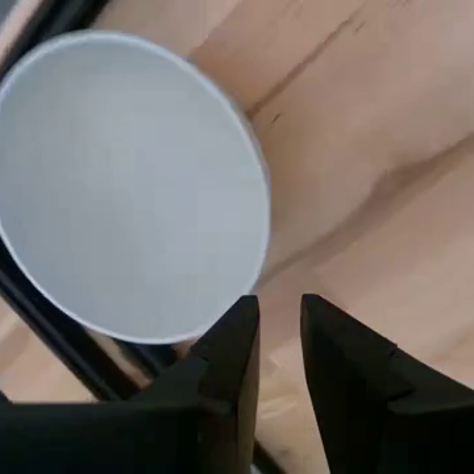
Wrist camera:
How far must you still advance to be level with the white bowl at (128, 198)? 14.4 centimetres
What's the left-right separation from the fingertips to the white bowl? 7.7 centimetres to the left
